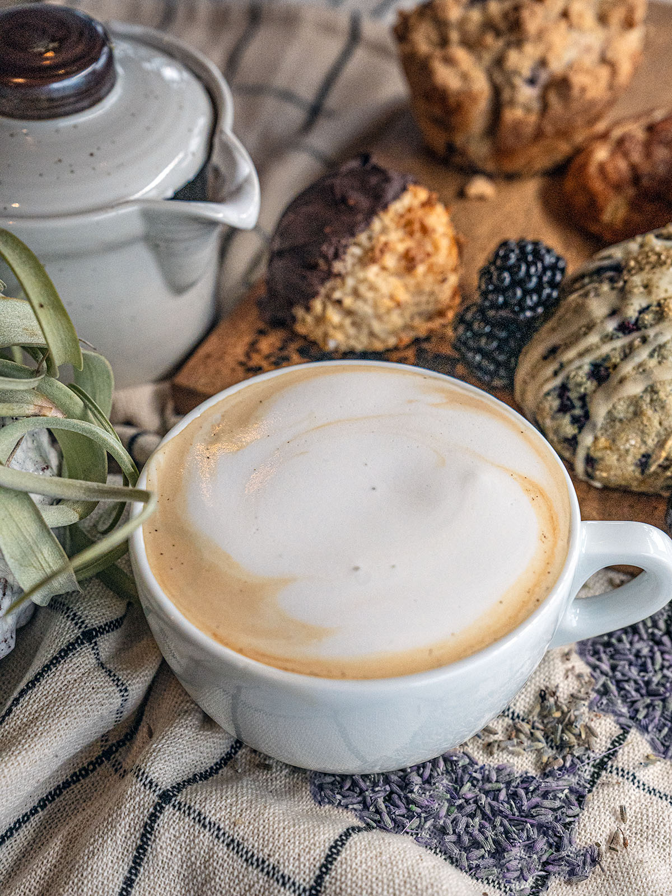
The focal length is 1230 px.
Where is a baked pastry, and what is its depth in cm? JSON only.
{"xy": [362, 262], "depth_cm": 38.5}
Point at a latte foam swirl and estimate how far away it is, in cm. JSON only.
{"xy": [356, 522], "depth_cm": 27.6}
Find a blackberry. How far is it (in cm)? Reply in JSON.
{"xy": [522, 280], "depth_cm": 36.8}
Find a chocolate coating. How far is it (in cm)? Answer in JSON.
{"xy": [323, 232], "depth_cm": 38.8}
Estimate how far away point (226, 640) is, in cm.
26.4
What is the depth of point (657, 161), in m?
0.416
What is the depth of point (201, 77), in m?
0.386
